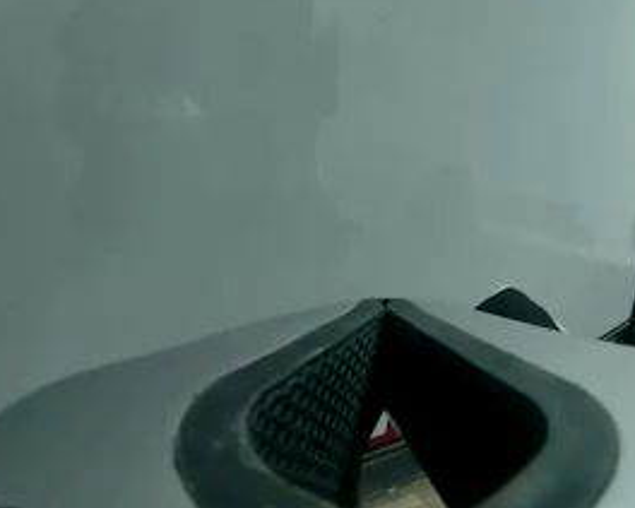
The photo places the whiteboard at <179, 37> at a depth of 0.16 metres.
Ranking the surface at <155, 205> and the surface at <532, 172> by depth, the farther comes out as the surface at <532, 172>.
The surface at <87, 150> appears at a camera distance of 0.17 metres.
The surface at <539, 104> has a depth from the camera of 0.29 metres.
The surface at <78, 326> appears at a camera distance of 0.19 metres.
